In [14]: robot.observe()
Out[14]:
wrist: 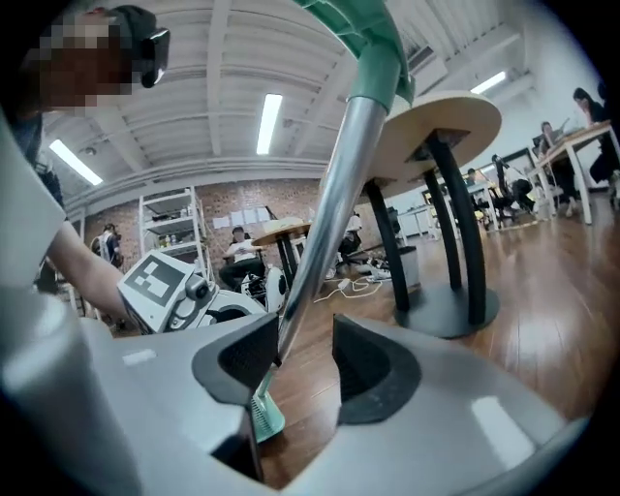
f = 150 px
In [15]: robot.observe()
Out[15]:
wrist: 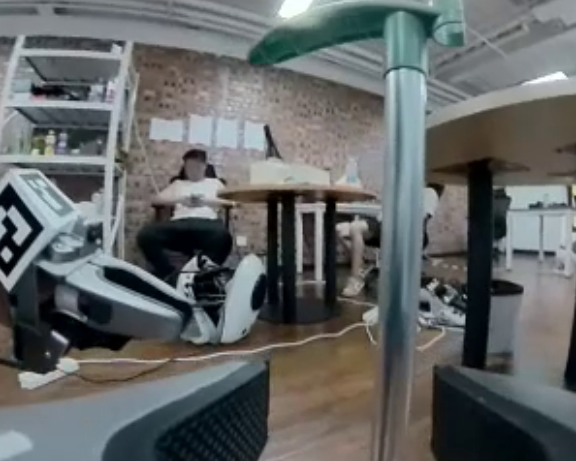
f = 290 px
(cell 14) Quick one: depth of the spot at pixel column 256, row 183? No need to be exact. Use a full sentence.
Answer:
The distance from the camera to the spot at pixel column 256, row 183 is 3.0 metres.
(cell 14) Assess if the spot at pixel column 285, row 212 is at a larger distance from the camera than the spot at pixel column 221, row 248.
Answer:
Yes.
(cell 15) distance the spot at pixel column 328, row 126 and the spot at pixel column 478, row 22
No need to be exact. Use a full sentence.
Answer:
The segment joining the spot at pixel column 328, row 126 and the spot at pixel column 478, row 22 has a length of 2.1 metres.
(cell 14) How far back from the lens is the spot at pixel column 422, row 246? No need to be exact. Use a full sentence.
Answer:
The camera depth at the spot at pixel column 422, row 246 is 2.2 metres.
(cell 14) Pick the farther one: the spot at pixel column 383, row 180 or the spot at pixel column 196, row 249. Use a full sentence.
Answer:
Of the pair the spot at pixel column 383, row 180 and the spot at pixel column 196, row 249, the one farther out is the spot at pixel column 196, row 249.
